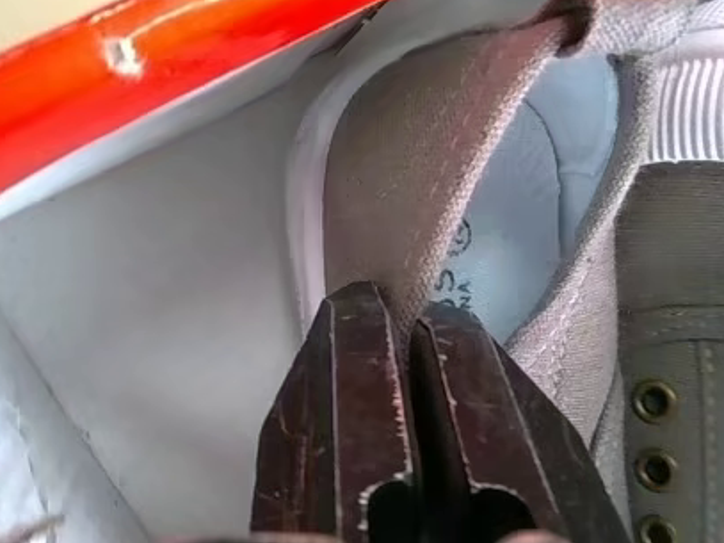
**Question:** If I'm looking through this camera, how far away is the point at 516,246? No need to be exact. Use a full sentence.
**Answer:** The z-distance from the camera to the point at 516,246 is 11 cm.

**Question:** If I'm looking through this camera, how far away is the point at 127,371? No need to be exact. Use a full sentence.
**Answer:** The z-distance from the camera to the point at 127,371 is 12 cm.

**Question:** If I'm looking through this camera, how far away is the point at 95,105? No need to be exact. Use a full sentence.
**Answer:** The z-distance from the camera to the point at 95,105 is 6 cm.

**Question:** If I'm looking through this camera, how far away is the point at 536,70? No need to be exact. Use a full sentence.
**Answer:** The z-distance from the camera to the point at 536,70 is 8 cm.

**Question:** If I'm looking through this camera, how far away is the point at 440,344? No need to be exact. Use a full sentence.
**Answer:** The z-distance from the camera to the point at 440,344 is 8 cm.

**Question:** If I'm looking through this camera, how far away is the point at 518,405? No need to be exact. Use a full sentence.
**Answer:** The z-distance from the camera to the point at 518,405 is 7 cm.

